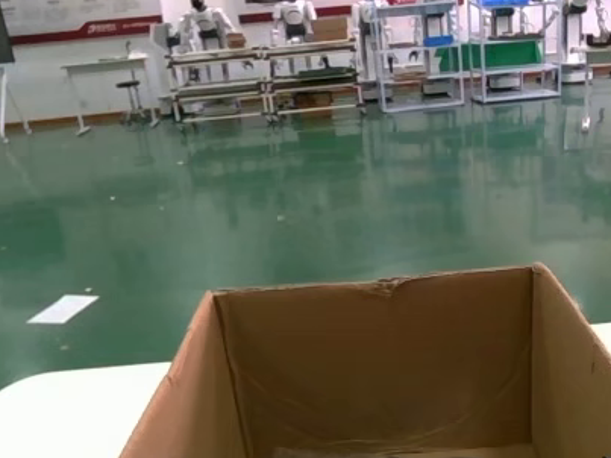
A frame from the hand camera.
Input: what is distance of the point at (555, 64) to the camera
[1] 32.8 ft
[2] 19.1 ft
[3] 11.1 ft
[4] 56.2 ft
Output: [2]
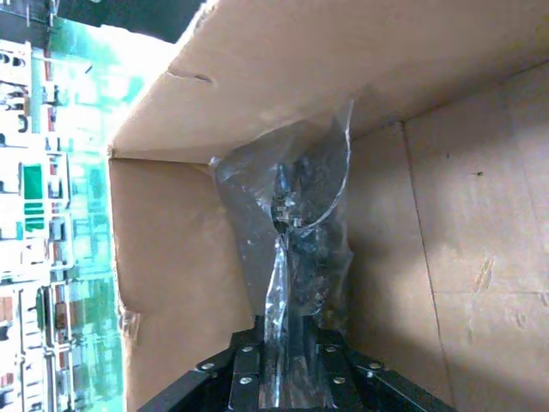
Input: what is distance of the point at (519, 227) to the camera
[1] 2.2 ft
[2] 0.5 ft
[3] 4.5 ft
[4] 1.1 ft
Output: [2]
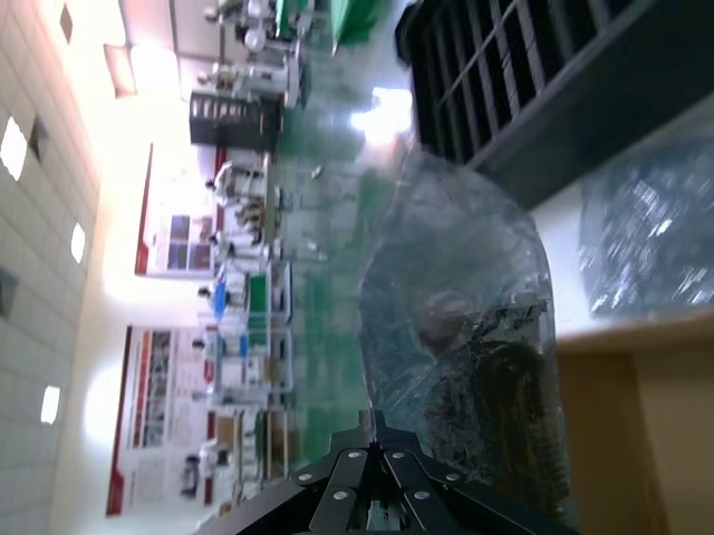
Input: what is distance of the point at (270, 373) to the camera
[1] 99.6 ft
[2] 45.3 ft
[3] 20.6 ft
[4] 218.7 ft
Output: [3]
